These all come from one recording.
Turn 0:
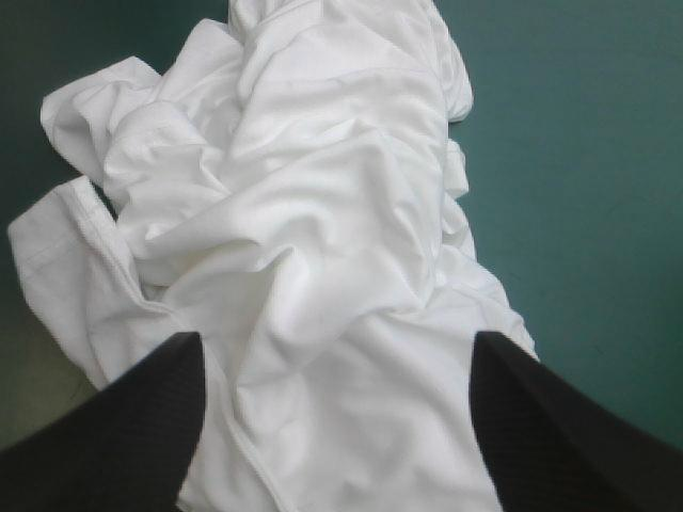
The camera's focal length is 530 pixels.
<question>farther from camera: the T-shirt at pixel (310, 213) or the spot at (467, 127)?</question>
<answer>The spot at (467, 127)</answer>
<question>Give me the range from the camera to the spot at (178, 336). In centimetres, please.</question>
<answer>11.2 cm</answer>
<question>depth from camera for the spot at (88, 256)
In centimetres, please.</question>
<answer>22.9 cm</answer>
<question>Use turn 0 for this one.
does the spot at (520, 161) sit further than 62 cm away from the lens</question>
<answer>No</answer>
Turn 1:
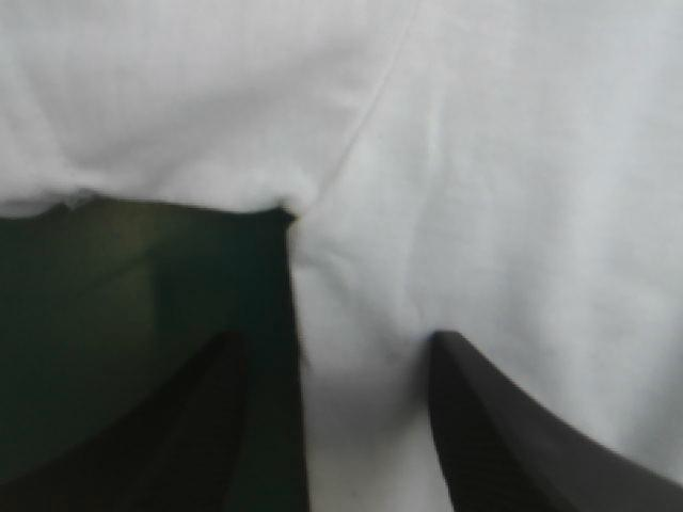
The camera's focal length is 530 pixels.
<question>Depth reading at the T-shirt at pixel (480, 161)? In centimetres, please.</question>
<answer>11.2 cm</answer>
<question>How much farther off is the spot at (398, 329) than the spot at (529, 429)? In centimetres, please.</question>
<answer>4.2 cm</answer>
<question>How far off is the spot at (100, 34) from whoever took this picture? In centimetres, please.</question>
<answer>10.6 cm</answer>
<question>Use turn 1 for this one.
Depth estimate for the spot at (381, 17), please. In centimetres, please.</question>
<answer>10.5 cm</answer>
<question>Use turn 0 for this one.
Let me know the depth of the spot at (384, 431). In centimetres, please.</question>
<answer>22.9 cm</answer>
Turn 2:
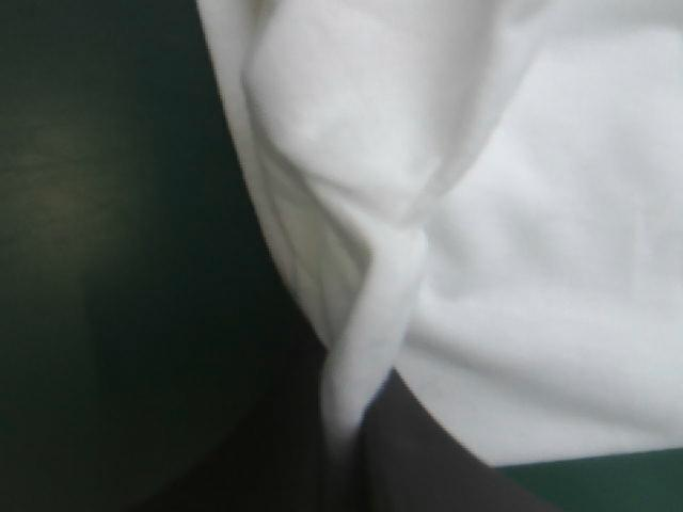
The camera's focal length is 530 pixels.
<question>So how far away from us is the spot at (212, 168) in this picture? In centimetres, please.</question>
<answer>10.6 cm</answer>
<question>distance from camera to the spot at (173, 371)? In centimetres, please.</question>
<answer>11.8 cm</answer>
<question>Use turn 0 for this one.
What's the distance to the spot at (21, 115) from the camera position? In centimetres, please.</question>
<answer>27.7 cm</answer>
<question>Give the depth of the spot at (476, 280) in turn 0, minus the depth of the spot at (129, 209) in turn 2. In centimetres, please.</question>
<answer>16.7 cm</answer>
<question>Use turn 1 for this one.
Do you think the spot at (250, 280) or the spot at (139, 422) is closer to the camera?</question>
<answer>The spot at (139, 422)</answer>
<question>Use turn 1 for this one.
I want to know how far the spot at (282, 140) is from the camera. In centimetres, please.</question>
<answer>11.2 cm</answer>
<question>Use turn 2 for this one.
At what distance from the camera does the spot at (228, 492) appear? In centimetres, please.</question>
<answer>6.2 cm</answer>
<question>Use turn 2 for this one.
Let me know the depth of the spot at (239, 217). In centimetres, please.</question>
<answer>10.9 cm</answer>
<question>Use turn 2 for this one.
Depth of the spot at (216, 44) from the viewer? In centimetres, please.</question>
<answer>9.9 cm</answer>
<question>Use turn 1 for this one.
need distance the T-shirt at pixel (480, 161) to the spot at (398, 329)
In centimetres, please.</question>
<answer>4.1 cm</answer>
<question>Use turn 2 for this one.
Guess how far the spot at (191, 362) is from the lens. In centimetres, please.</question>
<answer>11.7 cm</answer>
